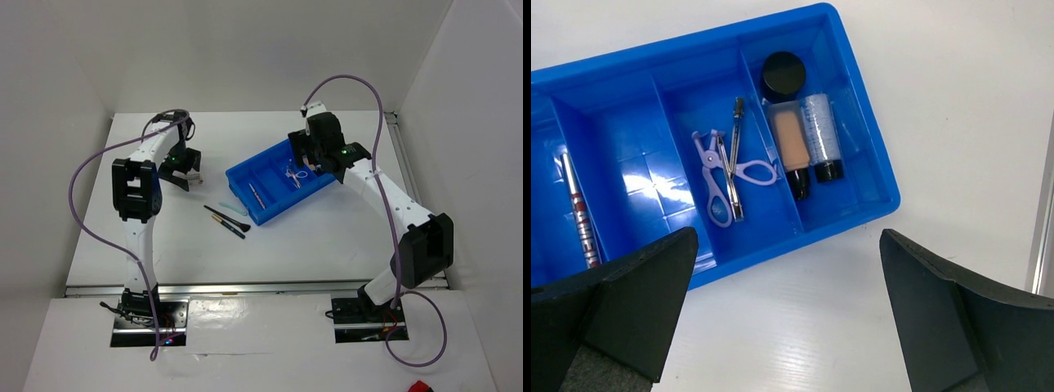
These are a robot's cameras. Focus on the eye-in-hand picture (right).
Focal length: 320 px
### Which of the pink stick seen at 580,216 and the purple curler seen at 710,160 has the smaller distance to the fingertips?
purple curler

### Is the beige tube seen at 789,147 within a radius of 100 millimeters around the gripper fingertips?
no

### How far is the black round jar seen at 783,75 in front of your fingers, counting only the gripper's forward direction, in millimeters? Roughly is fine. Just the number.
218

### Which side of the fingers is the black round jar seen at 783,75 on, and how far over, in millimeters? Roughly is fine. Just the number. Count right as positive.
-12

